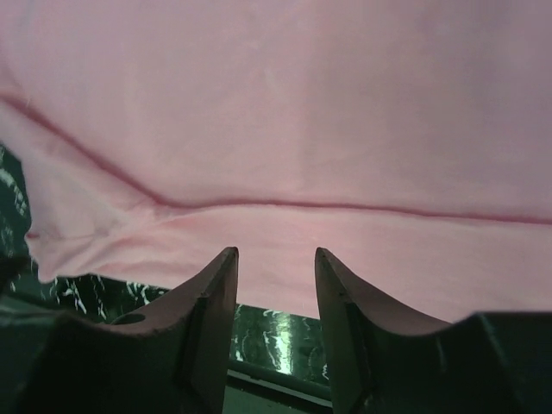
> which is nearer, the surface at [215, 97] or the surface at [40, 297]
The surface at [215, 97]
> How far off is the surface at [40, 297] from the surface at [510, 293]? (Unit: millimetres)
About 551 mm
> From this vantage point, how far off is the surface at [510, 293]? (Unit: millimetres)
About 232 mm
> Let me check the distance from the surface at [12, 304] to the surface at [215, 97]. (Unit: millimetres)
About 476 mm
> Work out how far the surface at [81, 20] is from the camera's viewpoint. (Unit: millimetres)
About 280 mm
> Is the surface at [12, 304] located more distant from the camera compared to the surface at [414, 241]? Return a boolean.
True
